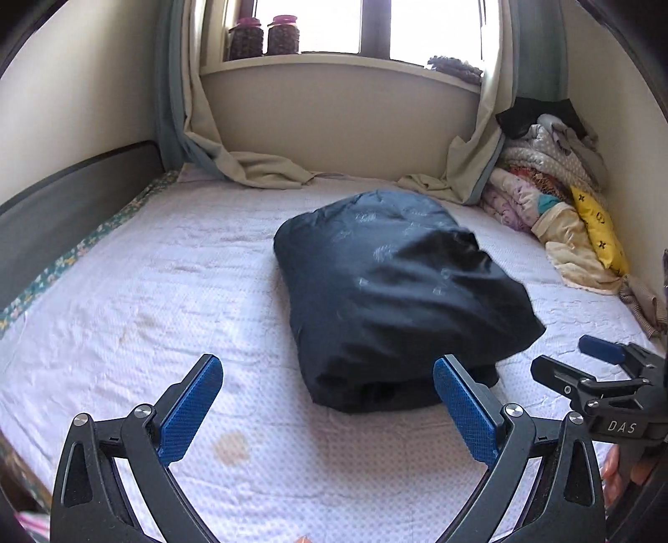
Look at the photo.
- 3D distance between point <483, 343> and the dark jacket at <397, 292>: 93 millimeters
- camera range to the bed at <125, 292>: 347 millimeters
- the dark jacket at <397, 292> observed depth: 214 millimeters
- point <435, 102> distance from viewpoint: 792 millimeters
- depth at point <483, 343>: 191 millimeters
